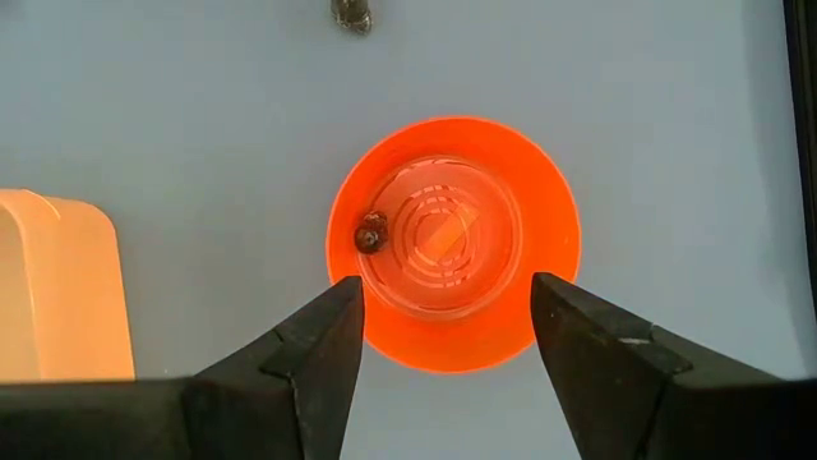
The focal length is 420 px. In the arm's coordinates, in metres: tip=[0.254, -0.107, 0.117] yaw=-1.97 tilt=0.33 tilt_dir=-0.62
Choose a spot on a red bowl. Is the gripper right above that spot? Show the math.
Red bowl: at (455, 243)
Where the gripper would land: (410, 255)
Error right in the picture ≈ 0.025 m
Error up in the picture ≈ 0.006 m
Picture right, in the arm's axes = (cos(yaw), sin(yaw)) = (cos(-1.97), sin(-1.97)) = (-0.389, -0.921)
Picture up, in the arm's axes = (-sin(yaw), cos(yaw)) = (0.921, -0.389)
Move = error right × picture right + error up × picture up = 0.025 × (-0.389, -0.921) + 0.006 × (0.921, -0.389) = (-0.004, -0.025) m
New position = tip + move = (0.254, -0.107) + (-0.004, -0.025) = (0.250, -0.132) m
Distance to move = √((-0.004)² + (-0.025)²) = 0.025 m
Lined up (within 0.02 m)? 0.025 ≥ 0.02, so no
